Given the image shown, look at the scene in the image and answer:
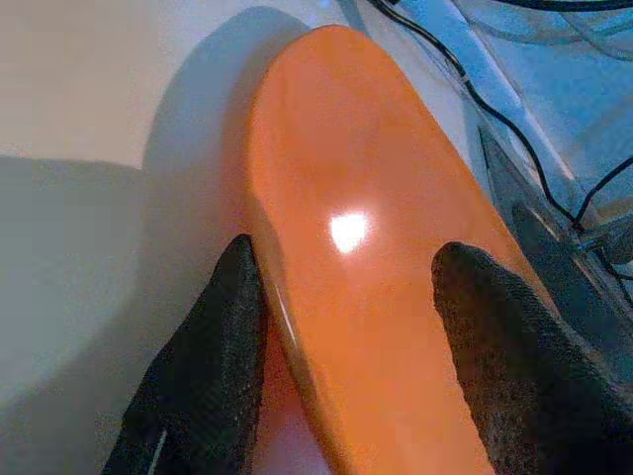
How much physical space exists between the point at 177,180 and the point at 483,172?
0.935 ft

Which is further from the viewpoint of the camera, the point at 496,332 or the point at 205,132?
the point at 205,132

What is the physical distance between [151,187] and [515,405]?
88 mm

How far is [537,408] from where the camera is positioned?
62mm

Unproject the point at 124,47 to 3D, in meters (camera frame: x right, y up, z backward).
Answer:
(-0.052, 0.051, -0.105)

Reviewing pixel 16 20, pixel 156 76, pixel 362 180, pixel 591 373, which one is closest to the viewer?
pixel 591 373

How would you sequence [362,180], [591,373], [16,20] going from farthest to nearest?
[362,180], [16,20], [591,373]

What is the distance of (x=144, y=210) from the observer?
0.092 m

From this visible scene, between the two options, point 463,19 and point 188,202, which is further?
point 463,19

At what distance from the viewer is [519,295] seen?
0.076 m

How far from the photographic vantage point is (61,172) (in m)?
0.082

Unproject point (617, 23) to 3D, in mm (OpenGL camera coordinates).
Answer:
(269, 195, -357)

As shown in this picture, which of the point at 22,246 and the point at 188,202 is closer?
the point at 22,246

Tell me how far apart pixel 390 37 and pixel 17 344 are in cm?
30.7

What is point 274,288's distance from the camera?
0.087 m

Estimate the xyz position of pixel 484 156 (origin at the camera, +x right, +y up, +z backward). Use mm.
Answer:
(144, 72, -348)

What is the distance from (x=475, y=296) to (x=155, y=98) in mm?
94

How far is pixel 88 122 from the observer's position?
0.090 m

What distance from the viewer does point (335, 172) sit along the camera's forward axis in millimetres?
156

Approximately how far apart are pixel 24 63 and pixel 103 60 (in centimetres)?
1.8

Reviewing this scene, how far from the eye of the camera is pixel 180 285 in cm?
8.9

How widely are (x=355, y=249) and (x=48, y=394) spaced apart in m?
0.106

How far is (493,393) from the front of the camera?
2.92 inches
